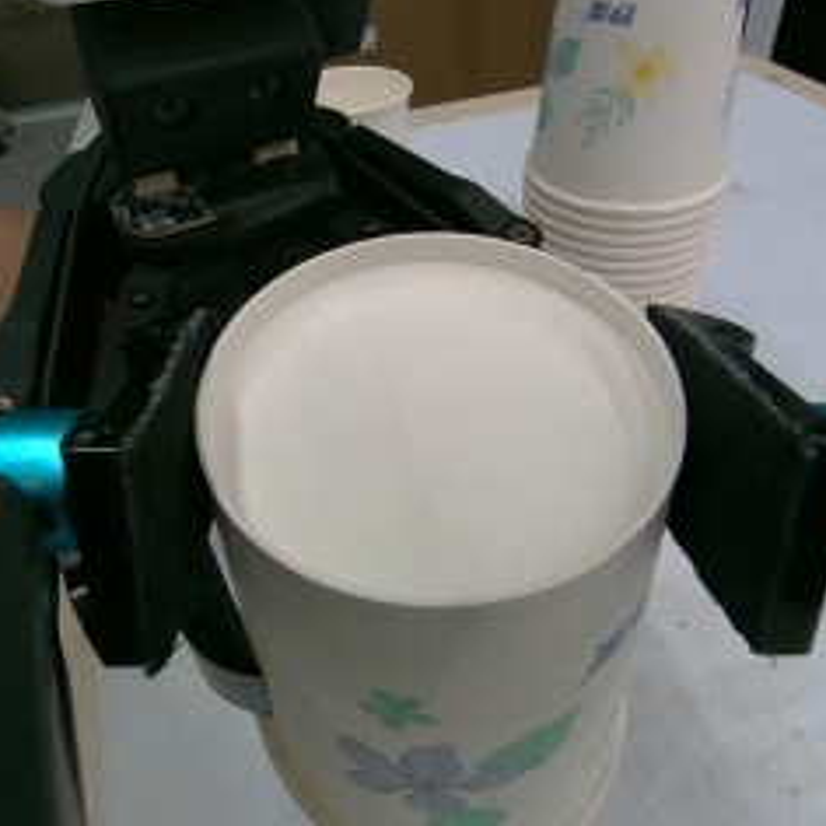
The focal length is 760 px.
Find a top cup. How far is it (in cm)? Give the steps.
Location: (642, 64)
Endpoints: (545, 81), (729, 101)
Size in pixels = √((729 − 545)² + (101 − 81)²) = 185 px
Actual size ≈ 5.8 cm
Depth = focal length × actual size / size in pixels = 760 × 5.8 / 185 = 23.8 cm
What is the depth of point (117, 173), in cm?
16.5
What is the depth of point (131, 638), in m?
0.077
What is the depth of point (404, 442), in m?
0.083
